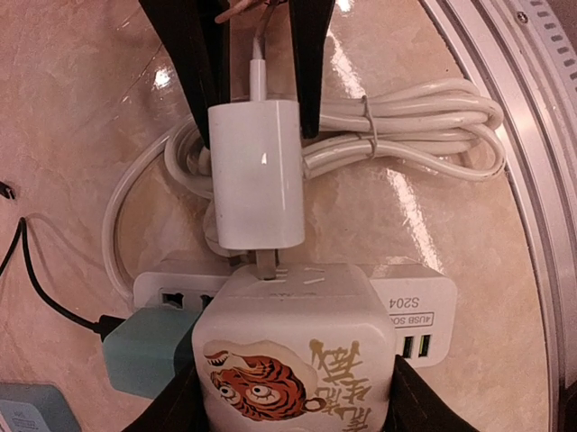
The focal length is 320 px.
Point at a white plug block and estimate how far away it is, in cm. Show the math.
Location: (255, 134)
Edge pixels: (253, 101), (261, 248)
Apparent size = √((261 - 253)² + (248 - 101)²) = 147 px
Actual size ≈ 4.1 cm
Depth = focal length × actual size / apparent size = 320 × 4.1 / 147 = 8.9 cm
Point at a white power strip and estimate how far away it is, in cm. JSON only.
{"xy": [417, 296], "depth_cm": 13.8}
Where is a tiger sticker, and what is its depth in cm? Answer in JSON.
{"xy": [265, 382], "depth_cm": 7.7}
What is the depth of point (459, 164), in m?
0.166
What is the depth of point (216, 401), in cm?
7.3
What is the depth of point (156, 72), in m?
0.163
